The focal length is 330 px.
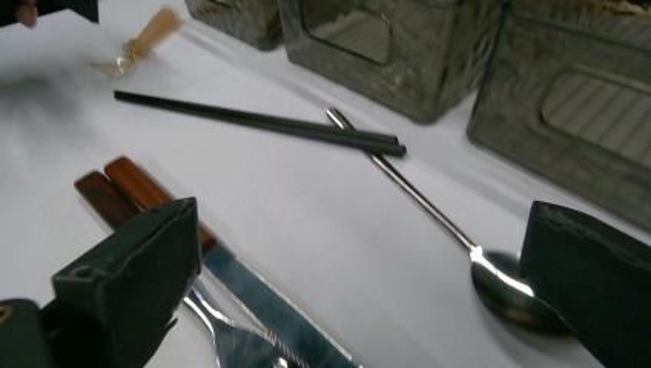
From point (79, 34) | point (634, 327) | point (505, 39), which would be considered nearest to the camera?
point (634, 327)

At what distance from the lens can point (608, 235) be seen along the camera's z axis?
6.8 centimetres

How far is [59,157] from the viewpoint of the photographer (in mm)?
232

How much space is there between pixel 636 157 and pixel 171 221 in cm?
23.3

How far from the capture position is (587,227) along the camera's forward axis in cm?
7.0

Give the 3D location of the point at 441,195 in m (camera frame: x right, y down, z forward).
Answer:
(0.062, 0.006, 0.179)

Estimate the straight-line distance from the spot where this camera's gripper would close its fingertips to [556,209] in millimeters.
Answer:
57

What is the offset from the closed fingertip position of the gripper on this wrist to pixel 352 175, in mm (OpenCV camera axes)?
(7, -11, 82)

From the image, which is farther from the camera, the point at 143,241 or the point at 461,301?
the point at 461,301

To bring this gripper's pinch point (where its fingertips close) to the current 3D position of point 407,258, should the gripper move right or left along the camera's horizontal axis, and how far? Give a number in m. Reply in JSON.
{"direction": "right", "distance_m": 0.030}

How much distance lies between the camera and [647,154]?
0.182 m

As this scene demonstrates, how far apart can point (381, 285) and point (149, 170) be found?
16.2 centimetres

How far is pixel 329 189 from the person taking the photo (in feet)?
0.621

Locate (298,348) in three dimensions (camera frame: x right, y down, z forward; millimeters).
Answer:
(-11, 66, 133)

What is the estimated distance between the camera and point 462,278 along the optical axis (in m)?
0.147

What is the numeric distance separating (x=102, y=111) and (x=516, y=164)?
30.2cm

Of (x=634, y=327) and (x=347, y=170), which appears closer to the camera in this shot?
(x=634, y=327)

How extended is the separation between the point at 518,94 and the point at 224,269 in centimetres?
16.5

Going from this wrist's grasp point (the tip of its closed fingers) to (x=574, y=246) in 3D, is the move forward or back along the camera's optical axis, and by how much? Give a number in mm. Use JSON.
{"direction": "back", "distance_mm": 41}

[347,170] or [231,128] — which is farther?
[231,128]

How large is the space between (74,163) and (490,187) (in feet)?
0.867

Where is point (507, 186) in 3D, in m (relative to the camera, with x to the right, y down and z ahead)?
(0.098, 0.001, 0.179)

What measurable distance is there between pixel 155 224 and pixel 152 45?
336 mm

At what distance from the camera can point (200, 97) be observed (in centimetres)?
26.7

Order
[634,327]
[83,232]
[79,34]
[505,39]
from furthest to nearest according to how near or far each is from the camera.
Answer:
[79,34]
[83,232]
[505,39]
[634,327]

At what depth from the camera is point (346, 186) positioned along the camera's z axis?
189 millimetres

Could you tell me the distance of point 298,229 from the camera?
6.82 inches
